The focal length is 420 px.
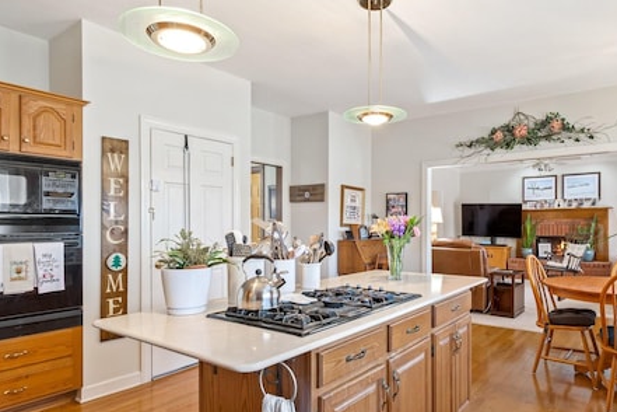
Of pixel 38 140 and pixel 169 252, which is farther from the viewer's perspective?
pixel 38 140

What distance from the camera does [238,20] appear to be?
311 cm

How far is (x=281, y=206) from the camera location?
563 centimetres

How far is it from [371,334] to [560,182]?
8.95 meters

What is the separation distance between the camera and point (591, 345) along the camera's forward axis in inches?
153

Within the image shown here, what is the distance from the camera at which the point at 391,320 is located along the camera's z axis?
1.74 m

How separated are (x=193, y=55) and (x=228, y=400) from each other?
1354 mm

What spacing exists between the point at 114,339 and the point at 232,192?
5.24 feet

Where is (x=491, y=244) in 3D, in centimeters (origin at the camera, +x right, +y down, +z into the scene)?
(425, 89, 916)

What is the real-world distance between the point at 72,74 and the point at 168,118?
2.29ft

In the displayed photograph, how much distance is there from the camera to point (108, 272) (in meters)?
3.24

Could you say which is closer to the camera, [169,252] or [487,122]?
[169,252]

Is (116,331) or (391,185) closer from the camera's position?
(116,331)

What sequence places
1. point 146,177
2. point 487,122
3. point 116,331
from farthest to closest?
point 487,122
point 146,177
point 116,331

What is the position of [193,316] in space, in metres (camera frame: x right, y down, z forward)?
(-0.46, 0.45, 1.76)

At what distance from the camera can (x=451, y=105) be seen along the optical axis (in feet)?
16.3

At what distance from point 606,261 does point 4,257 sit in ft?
31.6

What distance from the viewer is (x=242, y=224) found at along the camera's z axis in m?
4.24

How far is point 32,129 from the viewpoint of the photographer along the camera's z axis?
2.93 m

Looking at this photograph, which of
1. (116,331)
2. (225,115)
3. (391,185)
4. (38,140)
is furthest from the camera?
(391,185)

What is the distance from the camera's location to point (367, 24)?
3.06m

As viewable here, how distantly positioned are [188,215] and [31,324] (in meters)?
1.32

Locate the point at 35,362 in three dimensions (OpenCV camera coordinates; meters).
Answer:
(-1.74, 1.01, 2.88)
